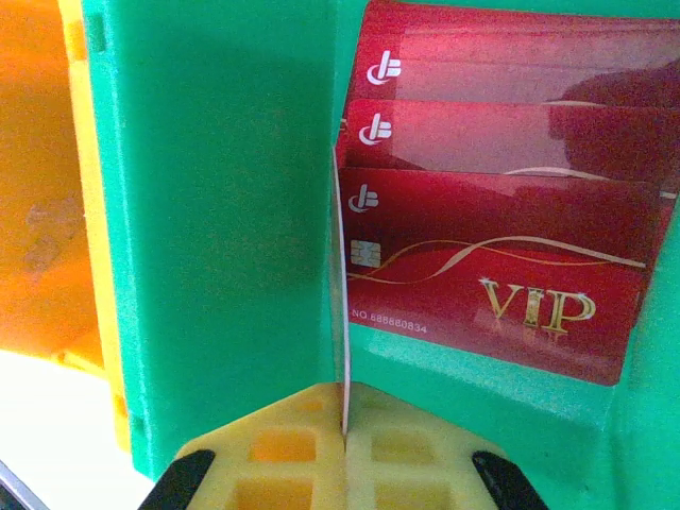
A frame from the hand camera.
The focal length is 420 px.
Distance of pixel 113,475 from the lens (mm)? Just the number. 310
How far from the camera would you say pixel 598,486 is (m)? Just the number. 0.119
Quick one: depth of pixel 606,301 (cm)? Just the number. 10.3
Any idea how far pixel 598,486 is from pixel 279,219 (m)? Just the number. 0.121
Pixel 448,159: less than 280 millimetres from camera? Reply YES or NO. YES
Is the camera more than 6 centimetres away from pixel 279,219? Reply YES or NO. YES
